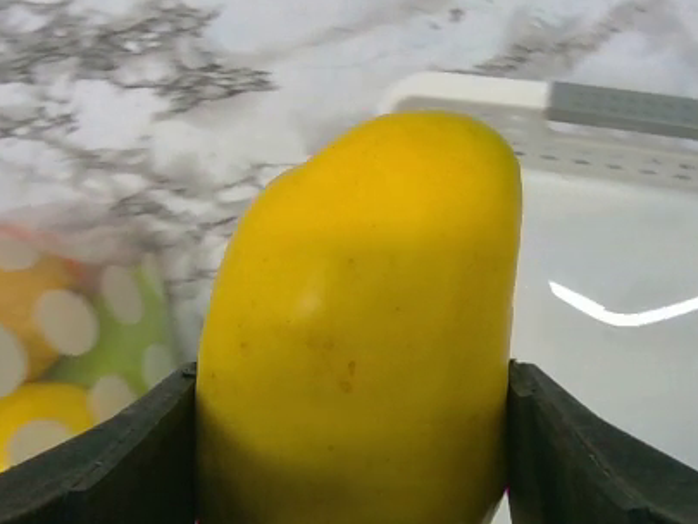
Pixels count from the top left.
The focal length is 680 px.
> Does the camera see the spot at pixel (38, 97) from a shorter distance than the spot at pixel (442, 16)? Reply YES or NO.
NO.
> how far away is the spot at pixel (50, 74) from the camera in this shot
16.3 inches.
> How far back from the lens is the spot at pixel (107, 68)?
15.9 inches.
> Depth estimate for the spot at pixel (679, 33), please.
12.7 inches.
